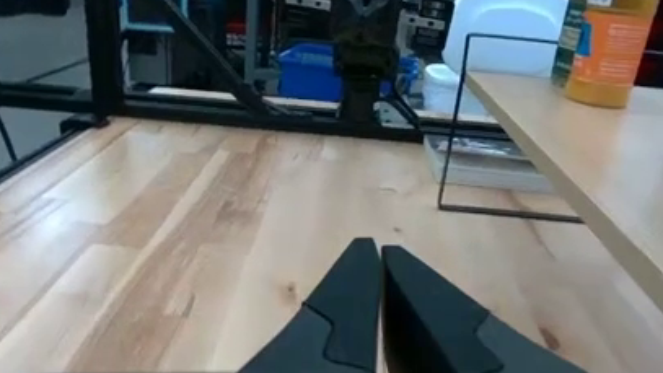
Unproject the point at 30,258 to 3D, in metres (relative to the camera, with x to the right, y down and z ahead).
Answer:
(-0.238, 0.057, 0.416)

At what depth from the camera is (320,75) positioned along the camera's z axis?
6.915ft

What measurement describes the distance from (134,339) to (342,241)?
201 millimetres

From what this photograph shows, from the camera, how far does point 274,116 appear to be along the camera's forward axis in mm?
759

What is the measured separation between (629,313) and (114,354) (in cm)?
37.6

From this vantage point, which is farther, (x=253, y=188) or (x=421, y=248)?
(x=253, y=188)

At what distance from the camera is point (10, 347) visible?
32.6cm

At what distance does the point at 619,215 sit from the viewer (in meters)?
0.22

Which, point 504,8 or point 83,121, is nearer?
point 83,121

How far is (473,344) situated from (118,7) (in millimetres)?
764

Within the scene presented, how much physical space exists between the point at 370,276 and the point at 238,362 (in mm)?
270

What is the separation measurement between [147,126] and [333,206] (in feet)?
1.11

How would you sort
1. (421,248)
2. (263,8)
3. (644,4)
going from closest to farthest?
(644,4) → (421,248) → (263,8)

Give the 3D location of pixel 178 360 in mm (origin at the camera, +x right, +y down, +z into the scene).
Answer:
(-95, 108, 328)

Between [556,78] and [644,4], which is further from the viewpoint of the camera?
[556,78]

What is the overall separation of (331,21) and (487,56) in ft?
0.54

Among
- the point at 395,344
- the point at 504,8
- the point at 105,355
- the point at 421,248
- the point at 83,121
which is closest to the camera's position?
the point at 395,344

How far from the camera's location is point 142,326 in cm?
35.5

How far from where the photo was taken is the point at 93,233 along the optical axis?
457 mm

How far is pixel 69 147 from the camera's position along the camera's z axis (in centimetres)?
63.4

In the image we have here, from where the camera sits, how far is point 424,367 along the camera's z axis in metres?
0.07

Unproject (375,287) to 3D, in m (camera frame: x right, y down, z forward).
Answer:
(0.007, 0.016, 0.083)

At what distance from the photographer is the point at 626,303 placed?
0.42m
